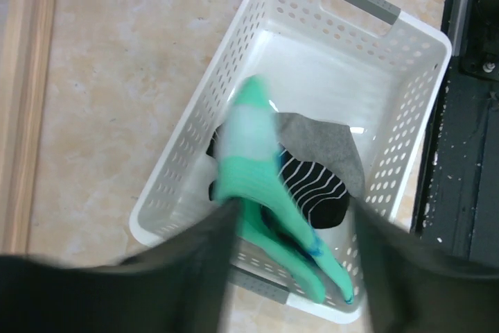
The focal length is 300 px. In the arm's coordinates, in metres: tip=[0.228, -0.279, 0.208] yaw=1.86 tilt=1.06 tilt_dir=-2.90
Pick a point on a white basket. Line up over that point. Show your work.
White basket: at (354, 78)
Going straight down, the gripper lands at: (280, 215)
Error right in the picture ≈ 0.090 m
Error up in the picture ≈ 0.169 m
Picture right, in the arm's axes = (cos(yaw), sin(yaw)) = (cos(1.86), sin(1.86)) = (-0.285, 0.958)
Picture up, in the arm's axes = (-sin(yaw), cos(yaw)) = (-0.958, -0.285)
Move = error right · picture right + error up · picture up = 0.090 · (-0.285, 0.958) + 0.169 · (-0.958, -0.285) = (-0.188, 0.038) m
Target = tip + move = (0.228, -0.279) + (-0.188, 0.038) = (0.040, -0.241) m
Length of the move = √((-0.188)² + 0.038²) = 0.192 m
Lined up before moving (within 0.02 m)? 0.192 ≥ 0.02, so no
